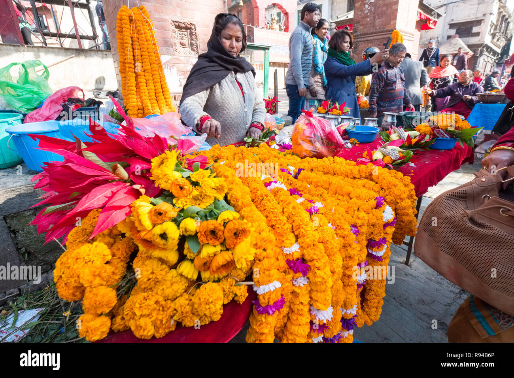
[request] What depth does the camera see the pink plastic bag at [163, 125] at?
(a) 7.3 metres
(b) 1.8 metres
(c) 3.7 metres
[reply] b
